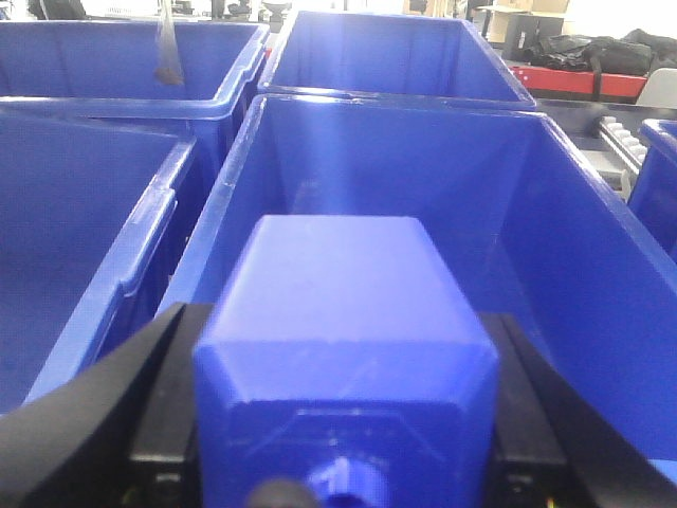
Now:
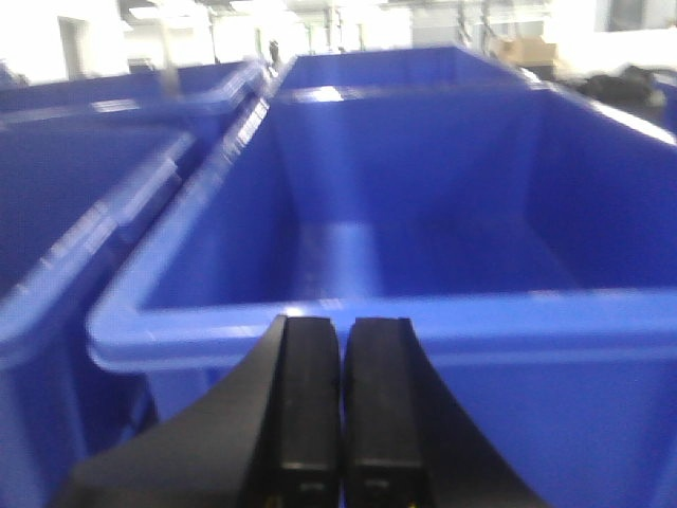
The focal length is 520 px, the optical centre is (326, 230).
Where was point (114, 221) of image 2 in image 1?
[118, 283]
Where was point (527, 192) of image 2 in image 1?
[506, 211]
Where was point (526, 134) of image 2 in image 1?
[513, 159]
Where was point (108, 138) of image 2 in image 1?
[107, 136]
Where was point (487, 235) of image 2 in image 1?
[462, 249]
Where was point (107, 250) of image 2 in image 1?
[112, 314]
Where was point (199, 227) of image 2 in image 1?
[197, 294]
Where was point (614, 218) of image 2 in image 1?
[575, 274]
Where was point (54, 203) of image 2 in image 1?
[51, 190]
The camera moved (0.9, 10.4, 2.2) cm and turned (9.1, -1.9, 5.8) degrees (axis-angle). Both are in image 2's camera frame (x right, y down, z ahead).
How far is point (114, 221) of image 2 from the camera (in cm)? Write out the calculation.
Match in image 1: (118, 283)
Lens distortion: small
Without the rotation = (118, 283) rotated by (-9.1, 1.9, -5.8) degrees = (142, 388)
Disparity in y = 388 - 221 = 167 px
Pixels from centre = 388 - 230 = 158 px
Depth = (focal length * move down - pixels from centre * move ahead) / disparity = (520 * 10.4 - 158 * 2.2) / 167 = (5408 - 347.6) / 167 = 5060.4 / 167 = 30.3 cm
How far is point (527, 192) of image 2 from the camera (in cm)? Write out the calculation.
Match in image 1: (506, 211)
Lens distortion: small
Without the rotation = (506, 211) rotated by (-9.1, 1.9, -5.8) degrees = (528, 275)
Disparity in y = 275 - 192 = 83 px
Pixels from centre = 275 - 230 = 45 px
Depth = (focal length * move down - pixels from centre * move ahead) / disparity = (520 * 10.4 - 45 * 2.2) / 83 = (5408 - 99) / 83 = 5309 / 83 = 64.0 cm
